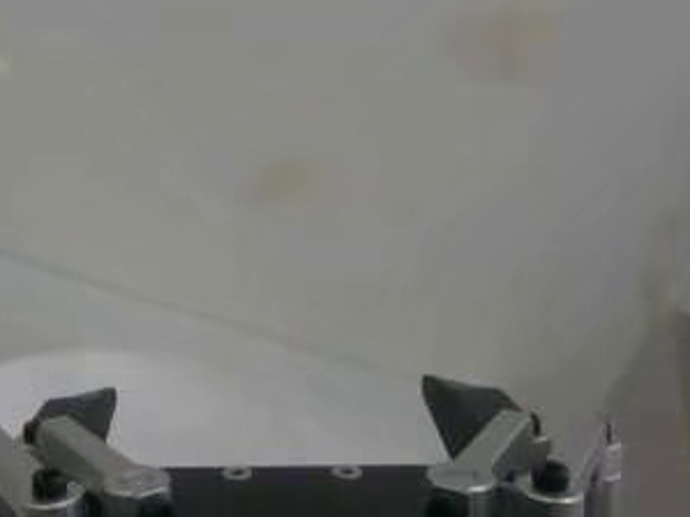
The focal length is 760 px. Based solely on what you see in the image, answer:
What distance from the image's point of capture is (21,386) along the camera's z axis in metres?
0.407

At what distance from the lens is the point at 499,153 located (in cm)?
71.3

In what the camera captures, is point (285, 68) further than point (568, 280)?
No

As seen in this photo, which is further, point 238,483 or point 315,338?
point 315,338

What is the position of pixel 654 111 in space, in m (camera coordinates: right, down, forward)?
(0.277, -0.134, 0.728)

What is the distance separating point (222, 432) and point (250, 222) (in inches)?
10.33

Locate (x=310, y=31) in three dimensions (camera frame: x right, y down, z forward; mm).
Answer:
(-32, -198, 656)

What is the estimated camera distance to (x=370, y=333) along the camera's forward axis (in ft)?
2.413

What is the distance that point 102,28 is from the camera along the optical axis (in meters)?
0.628

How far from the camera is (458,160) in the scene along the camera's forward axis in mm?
708

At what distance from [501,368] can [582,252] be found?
0.133 metres

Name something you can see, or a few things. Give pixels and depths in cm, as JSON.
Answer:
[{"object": "plate", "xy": [188, 395], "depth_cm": 48.6}]

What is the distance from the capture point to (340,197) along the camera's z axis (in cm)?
69.8

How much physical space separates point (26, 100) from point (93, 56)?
7.1cm

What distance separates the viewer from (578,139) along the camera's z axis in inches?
28.45

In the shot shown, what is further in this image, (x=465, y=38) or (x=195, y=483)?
(x=465, y=38)

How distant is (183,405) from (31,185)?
11.67 inches

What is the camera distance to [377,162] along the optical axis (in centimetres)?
69.6
